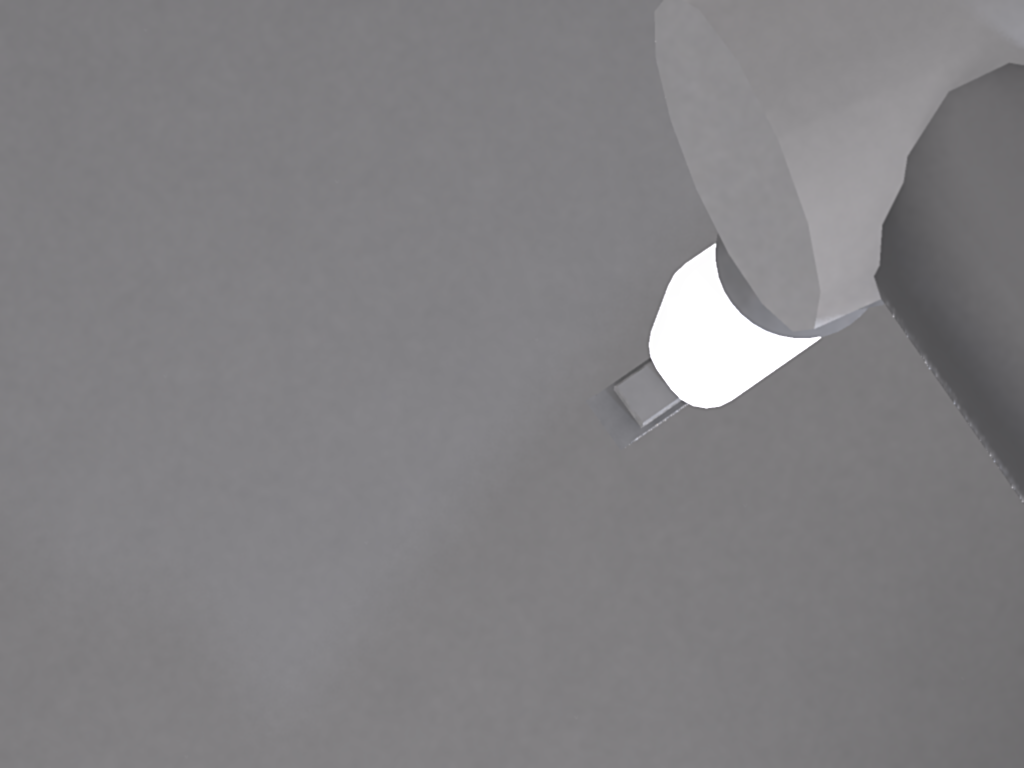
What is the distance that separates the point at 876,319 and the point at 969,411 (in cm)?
124.4

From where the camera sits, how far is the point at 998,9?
261 millimetres

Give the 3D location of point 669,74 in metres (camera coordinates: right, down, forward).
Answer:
(0.028, -0.056, 0.302)

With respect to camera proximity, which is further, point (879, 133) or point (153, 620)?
point (153, 620)

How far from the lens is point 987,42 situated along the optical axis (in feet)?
0.853

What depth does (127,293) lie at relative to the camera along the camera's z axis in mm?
1483

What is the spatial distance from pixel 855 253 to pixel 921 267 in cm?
1.2

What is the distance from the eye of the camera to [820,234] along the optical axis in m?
0.262

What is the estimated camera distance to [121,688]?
4.623ft

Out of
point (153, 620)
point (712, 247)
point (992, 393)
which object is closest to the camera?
point (992, 393)

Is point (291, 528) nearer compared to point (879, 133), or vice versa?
point (879, 133)

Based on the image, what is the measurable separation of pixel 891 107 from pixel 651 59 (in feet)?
4.253

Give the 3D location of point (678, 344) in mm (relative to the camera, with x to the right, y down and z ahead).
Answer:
(41, -10, 414)

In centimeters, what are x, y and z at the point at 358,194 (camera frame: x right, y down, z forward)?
(-13.8, -17.0, 150.2)

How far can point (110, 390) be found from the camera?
4.804ft

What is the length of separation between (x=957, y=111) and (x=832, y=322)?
12.8 cm

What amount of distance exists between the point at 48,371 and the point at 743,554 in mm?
626

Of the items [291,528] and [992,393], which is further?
[291,528]

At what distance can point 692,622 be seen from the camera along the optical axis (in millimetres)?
1419

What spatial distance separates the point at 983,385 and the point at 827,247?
0.108ft

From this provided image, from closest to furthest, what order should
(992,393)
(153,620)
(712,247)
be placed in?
(992,393) < (712,247) < (153,620)

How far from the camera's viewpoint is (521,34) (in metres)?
1.534

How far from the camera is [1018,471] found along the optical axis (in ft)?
0.819
